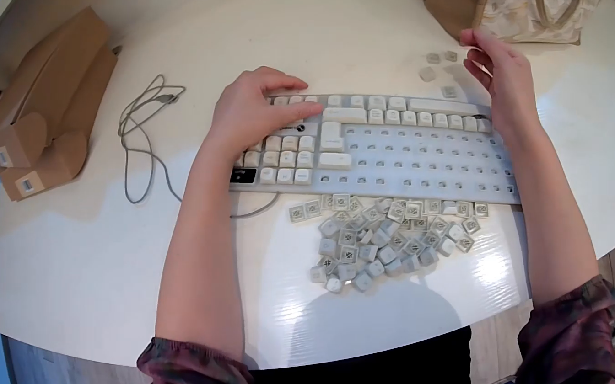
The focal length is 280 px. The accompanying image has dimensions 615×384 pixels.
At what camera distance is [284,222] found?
0.985 feet

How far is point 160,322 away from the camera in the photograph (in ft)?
0.740

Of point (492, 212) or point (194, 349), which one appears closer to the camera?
point (194, 349)

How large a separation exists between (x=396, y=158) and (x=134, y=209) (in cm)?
34.5

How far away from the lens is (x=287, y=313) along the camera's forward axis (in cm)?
27.1

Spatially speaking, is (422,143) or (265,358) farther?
(422,143)

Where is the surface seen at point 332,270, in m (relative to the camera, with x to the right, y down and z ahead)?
(0.025, 0.077, 0.269)

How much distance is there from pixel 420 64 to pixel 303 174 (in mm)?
232

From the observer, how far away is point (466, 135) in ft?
0.925

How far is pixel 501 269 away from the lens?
24.3 cm

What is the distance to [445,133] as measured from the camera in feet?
0.939

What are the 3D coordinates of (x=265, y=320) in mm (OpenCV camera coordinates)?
(-44, 134, 272)

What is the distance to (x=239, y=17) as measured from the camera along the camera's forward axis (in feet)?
1.304

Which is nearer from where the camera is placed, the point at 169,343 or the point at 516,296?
the point at 169,343

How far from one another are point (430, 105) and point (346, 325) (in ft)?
0.851

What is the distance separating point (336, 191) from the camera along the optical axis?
28.8cm

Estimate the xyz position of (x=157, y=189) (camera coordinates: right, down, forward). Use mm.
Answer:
(-201, -4, 340)

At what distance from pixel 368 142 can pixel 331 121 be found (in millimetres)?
47

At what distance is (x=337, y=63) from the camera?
0.349m

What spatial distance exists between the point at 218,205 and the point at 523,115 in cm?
31.2

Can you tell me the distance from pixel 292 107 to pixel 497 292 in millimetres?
301
